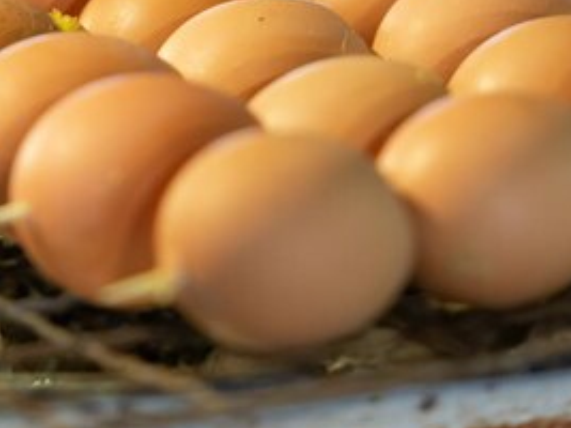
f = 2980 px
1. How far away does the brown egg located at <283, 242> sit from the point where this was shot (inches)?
22.5 inches
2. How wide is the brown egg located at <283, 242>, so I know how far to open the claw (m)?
0.042 meters
